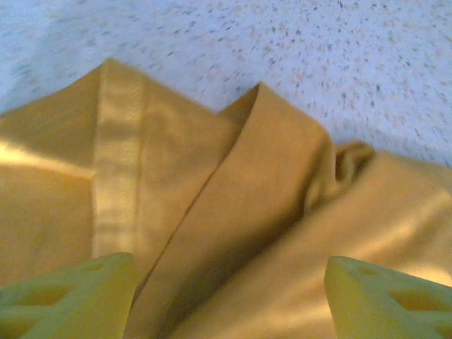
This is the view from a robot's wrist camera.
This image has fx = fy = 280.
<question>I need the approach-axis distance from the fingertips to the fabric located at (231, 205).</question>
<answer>0.067m</answer>
